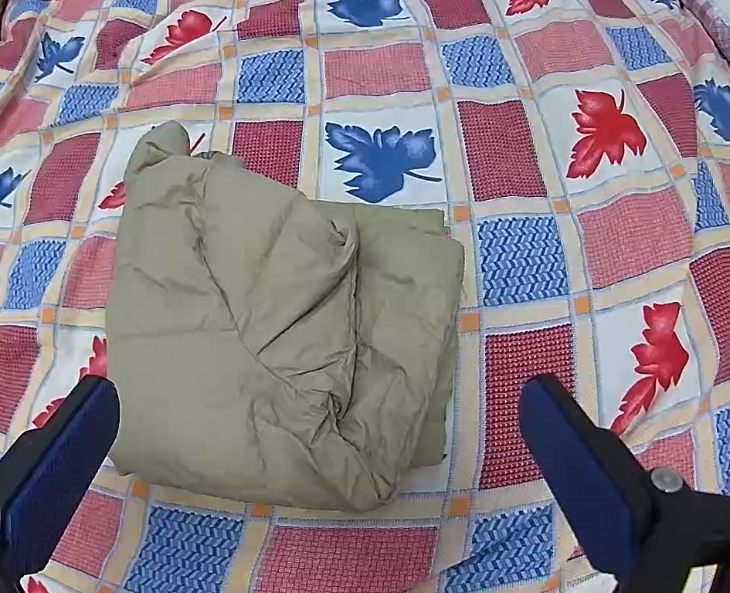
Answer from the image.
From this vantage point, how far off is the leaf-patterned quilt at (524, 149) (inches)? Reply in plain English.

The camera is separated from the leaf-patterned quilt at (524, 149) by 22.1in.

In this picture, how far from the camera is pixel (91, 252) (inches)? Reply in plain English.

Pixel (91, 252) is at a depth of 20.3in.

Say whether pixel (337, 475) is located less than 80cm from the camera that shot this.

Yes

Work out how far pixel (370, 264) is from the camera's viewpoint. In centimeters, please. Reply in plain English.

Relative to the camera, pixel (370, 264) sits at a depth of 41.1cm.

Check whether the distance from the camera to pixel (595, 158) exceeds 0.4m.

Yes

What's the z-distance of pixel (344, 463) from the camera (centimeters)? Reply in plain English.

The distance from the camera to pixel (344, 463) is 32.4cm.

